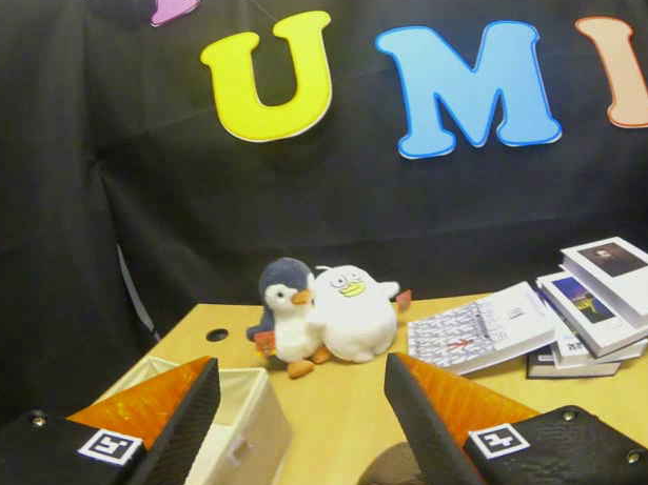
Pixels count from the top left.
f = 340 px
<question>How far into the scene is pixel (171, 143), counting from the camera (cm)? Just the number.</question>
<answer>81.5</answer>
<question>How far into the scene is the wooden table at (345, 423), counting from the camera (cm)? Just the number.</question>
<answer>46.0</answer>
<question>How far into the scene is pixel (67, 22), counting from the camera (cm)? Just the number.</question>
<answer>63.7</answer>
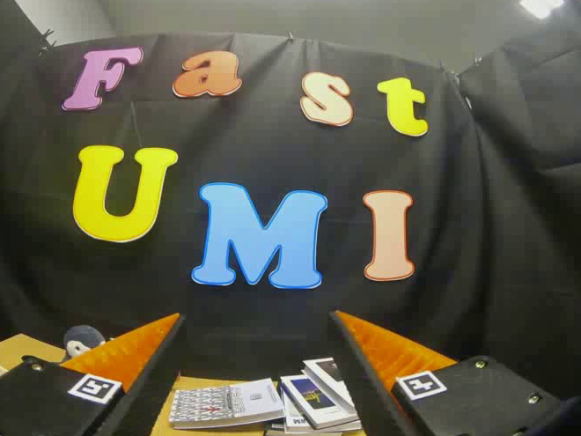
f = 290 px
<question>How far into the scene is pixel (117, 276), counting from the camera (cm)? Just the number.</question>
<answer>68.7</answer>
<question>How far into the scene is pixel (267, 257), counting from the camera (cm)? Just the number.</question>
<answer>76.1</answer>
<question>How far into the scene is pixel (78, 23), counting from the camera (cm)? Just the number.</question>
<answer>131.3</answer>
